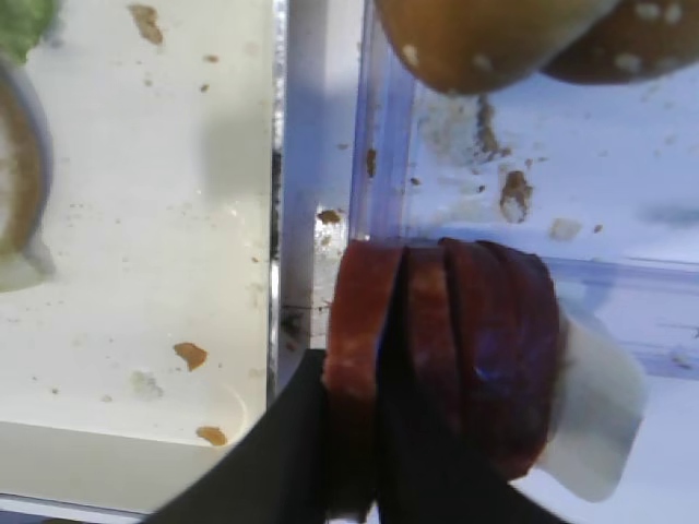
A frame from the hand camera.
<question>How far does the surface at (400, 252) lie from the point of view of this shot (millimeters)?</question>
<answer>Around 119 millimeters</answer>
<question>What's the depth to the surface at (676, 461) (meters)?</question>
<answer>Around 0.183 meters</answer>
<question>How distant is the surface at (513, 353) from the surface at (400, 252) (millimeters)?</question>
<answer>Around 32 millimeters</answer>
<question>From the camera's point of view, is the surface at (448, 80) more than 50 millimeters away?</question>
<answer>Yes</answer>
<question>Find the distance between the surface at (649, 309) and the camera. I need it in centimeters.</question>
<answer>Around 16.4 centimeters</answer>
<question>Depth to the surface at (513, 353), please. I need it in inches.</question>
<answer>Around 4.4 inches</answer>
